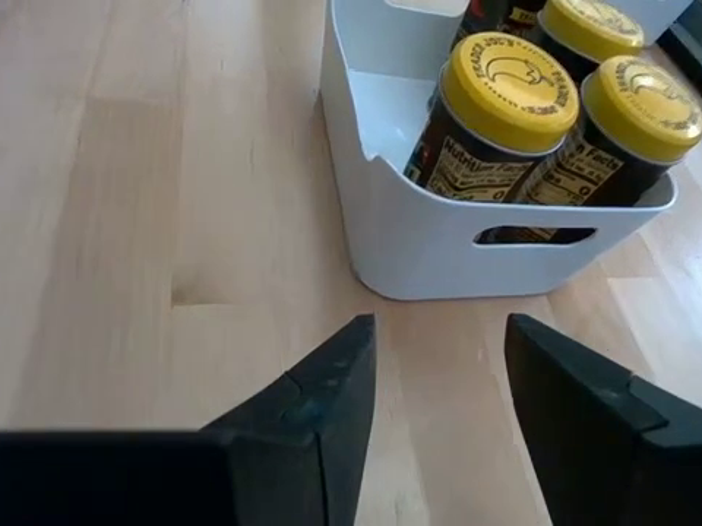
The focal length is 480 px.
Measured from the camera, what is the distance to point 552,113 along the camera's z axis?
151 mm

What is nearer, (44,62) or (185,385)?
(185,385)

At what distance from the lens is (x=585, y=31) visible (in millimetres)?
194

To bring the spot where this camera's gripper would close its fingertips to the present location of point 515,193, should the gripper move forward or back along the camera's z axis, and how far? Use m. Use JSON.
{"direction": "forward", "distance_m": 0.071}

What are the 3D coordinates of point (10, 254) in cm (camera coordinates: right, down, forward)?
(-13.8, -0.3, 20.6)

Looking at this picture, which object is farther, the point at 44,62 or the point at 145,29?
the point at 145,29

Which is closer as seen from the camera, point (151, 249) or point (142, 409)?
point (142, 409)

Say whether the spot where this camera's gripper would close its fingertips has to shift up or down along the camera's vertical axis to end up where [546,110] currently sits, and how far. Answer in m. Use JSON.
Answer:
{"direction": "up", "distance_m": 0.069}

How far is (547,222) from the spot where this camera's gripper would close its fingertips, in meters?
0.092

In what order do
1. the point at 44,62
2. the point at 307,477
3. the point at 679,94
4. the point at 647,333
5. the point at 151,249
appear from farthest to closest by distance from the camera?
the point at 44,62 → the point at 647,333 → the point at 151,249 → the point at 679,94 → the point at 307,477

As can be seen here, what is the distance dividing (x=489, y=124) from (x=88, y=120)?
0.211 meters

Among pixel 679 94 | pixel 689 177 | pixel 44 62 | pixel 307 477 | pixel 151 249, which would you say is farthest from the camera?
pixel 689 177

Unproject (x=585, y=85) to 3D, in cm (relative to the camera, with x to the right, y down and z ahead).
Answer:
(9.4, -7.1, 18.2)

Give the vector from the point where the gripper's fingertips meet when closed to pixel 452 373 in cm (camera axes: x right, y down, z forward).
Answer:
(2.5, 3.2, 10.6)

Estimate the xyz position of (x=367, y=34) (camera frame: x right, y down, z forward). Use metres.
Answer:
(0.011, -0.147, 0.305)

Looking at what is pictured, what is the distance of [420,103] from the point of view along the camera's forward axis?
0.322 meters

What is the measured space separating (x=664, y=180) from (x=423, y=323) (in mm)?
124

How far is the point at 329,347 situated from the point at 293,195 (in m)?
0.178

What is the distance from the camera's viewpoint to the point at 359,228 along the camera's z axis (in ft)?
0.708

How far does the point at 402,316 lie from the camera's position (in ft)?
0.742

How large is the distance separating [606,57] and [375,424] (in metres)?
0.185

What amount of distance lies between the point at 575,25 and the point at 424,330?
0.151m

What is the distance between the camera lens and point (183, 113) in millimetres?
275

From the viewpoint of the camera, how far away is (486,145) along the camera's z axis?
0.153 meters

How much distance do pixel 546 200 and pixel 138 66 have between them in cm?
24.3

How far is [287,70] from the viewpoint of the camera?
1.045ft

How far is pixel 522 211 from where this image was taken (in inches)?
6.55
